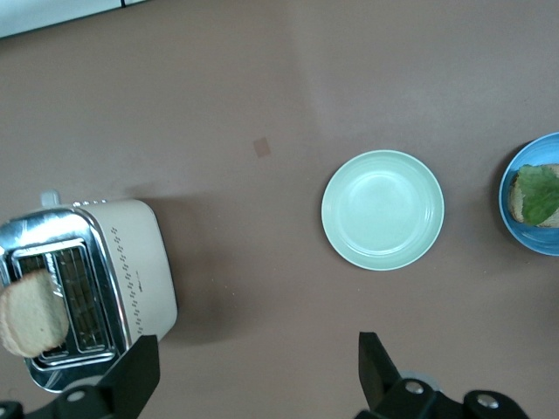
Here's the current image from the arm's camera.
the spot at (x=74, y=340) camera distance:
44.5 centimetres
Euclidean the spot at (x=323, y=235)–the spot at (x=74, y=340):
39.9 centimetres
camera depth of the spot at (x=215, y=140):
58.5 centimetres
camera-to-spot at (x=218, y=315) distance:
61.7 centimetres
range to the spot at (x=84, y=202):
61.2 centimetres
